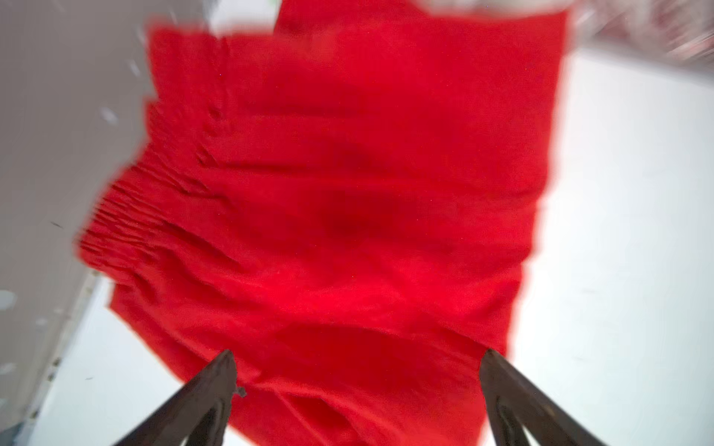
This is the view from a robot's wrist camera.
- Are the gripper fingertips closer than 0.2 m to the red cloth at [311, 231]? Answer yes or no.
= Yes.
